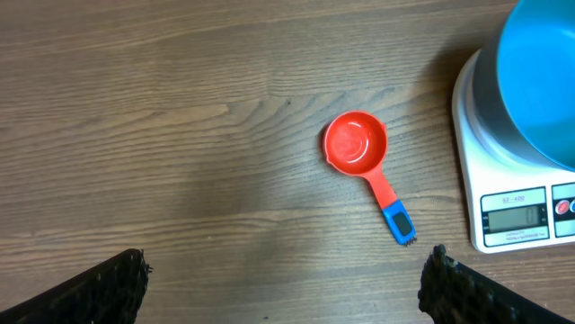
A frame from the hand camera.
> For alignment with the scoop near (356, 134), is a rightward move of the end effector required? True or false?
true
> How big is the sideways gap from the hand to the display near (514, 219), and which way? Reply in plain English.
Close to 23 cm right.
> What forward advance puts the fingertips level with the scoop near (356, 134)? Reply in plain English.
Close to 22 cm.
